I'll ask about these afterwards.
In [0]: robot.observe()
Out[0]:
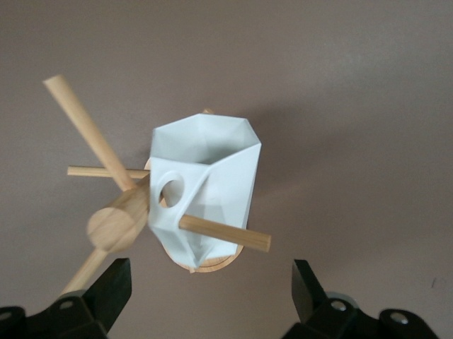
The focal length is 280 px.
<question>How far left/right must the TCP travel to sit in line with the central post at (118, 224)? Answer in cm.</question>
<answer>Left 4.7 cm.</answer>
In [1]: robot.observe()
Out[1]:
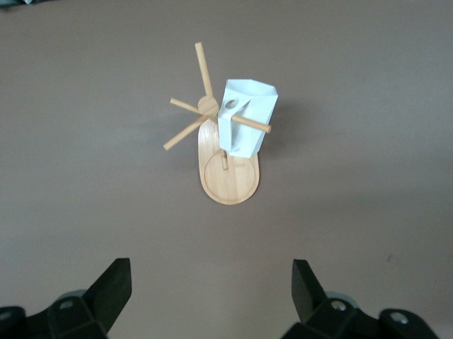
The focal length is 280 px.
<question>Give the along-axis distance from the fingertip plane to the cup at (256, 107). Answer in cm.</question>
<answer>23.6 cm.</answer>
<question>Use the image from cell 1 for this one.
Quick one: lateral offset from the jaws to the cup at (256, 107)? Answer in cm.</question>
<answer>Right 4.9 cm.</answer>
